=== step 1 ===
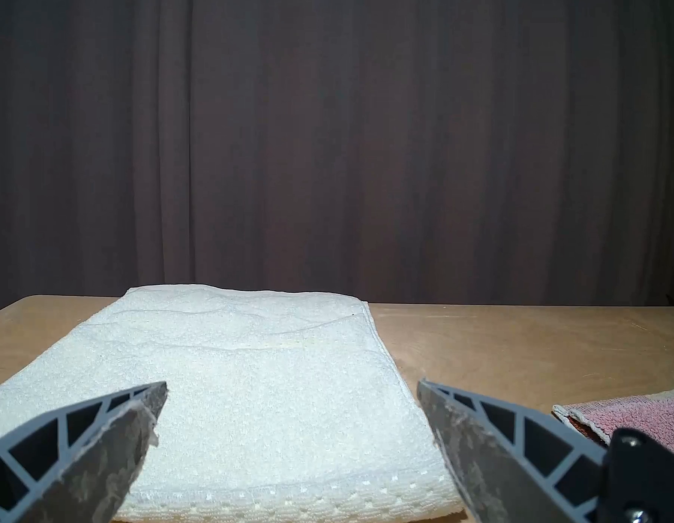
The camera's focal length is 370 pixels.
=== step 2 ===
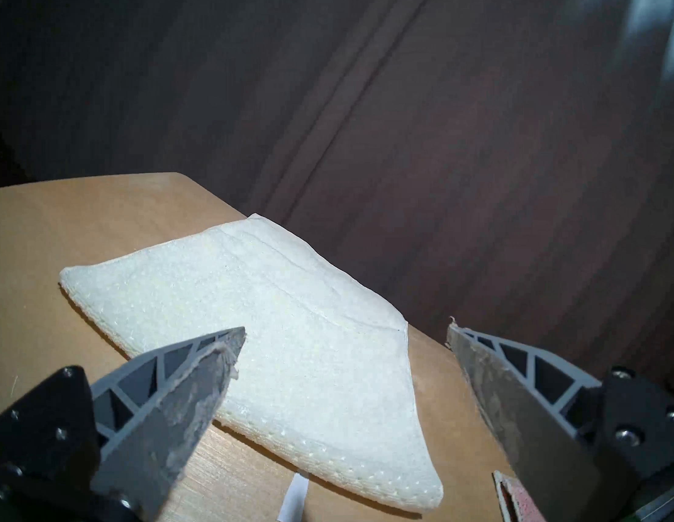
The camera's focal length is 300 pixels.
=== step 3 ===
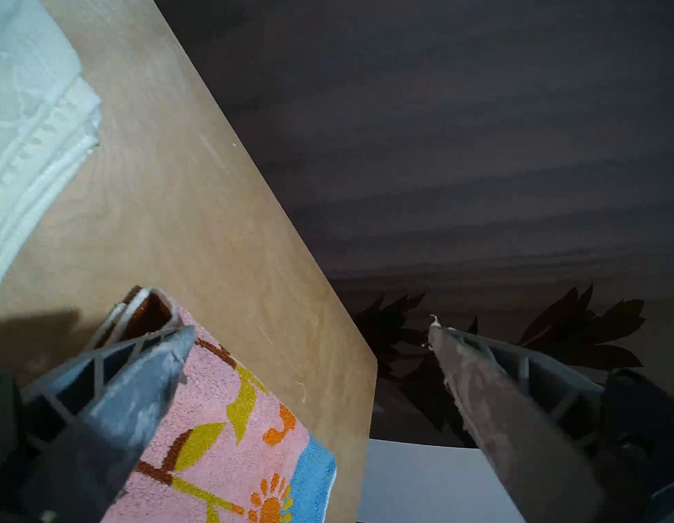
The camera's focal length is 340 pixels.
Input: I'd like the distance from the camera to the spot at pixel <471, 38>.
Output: 64.2 centimeters
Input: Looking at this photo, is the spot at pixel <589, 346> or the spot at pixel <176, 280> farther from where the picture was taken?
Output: the spot at pixel <589, 346>
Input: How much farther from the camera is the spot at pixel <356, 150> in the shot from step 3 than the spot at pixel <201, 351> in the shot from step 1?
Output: 61.9 centimeters
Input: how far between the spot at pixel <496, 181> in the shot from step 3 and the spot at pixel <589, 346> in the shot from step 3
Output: 65.0 centimeters
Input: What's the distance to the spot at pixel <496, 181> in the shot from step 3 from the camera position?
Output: 91.7 centimeters
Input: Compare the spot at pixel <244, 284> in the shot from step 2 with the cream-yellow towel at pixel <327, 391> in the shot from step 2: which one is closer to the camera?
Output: the cream-yellow towel at pixel <327, 391> in the shot from step 2
